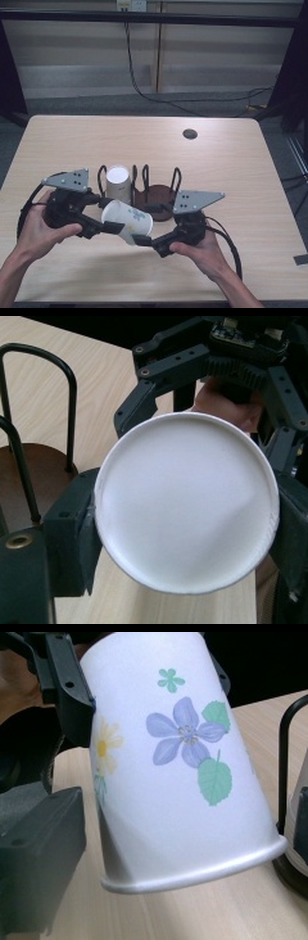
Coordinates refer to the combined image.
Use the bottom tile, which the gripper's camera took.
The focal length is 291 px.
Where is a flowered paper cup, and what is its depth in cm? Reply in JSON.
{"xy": [180, 759], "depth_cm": 9.6}
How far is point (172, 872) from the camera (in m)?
0.089
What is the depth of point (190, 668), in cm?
10.7
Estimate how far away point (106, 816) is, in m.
0.102
